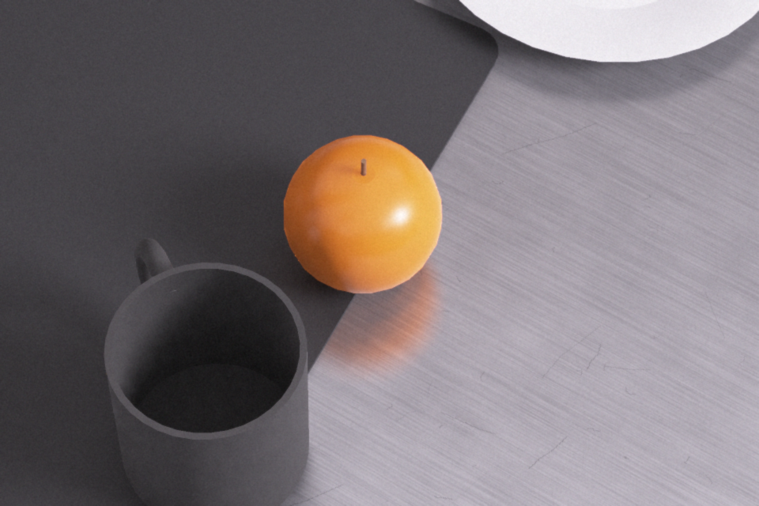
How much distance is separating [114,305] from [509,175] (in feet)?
0.66

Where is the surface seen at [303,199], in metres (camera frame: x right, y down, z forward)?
(-0.034, -0.024, 0.964)

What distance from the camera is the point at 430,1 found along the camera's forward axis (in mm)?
1099

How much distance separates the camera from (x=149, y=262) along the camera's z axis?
92.3 centimetres

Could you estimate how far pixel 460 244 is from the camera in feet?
3.35

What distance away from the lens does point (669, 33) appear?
1072 mm

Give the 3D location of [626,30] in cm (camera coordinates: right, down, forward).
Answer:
(12.3, -11.1, 107.5)

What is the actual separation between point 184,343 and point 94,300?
6.5 cm

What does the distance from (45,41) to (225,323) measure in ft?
0.70

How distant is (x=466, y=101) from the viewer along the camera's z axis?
106.4cm

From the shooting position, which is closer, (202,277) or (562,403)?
(202,277)

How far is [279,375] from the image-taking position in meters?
0.96

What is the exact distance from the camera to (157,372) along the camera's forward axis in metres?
0.96

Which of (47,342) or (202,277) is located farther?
(47,342)

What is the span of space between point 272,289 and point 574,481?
16.6cm

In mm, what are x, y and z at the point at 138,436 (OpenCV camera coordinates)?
(-99, 75, 885)

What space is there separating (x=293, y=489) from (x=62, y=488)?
4.00 inches

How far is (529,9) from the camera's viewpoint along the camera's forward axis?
108.0 centimetres

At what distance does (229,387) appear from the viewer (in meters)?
0.97

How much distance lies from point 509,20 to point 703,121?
108 mm
